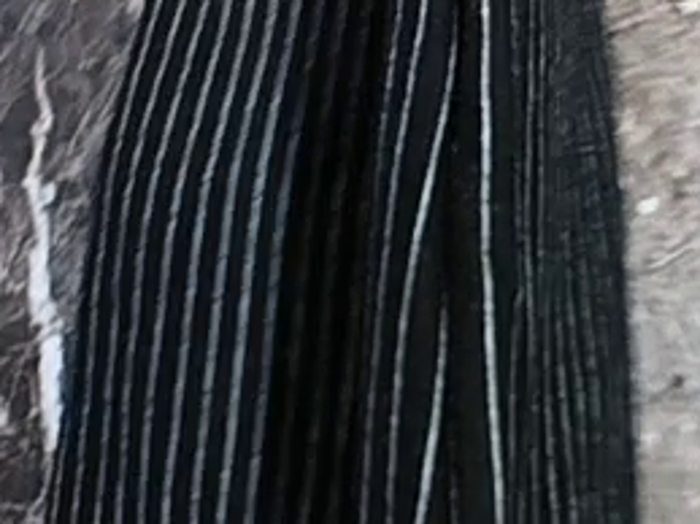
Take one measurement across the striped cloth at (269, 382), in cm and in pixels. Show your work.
Actual span ~ 10.9 cm
Edges: (68, 382), (628, 382)
Apparent span = 628 - 68 = 560 px
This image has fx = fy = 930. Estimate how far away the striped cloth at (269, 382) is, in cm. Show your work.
Depth = focal length * actual span / apparent span = 930 * 10.9 / 560 = 18.1 cm
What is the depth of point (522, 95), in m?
0.177
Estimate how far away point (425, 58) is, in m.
0.180
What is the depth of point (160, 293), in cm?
18.0
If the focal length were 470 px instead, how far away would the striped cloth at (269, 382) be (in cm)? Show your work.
Depth = focal length * actual span / apparent span = 470 * 10.9 / 560 = 9.1 cm
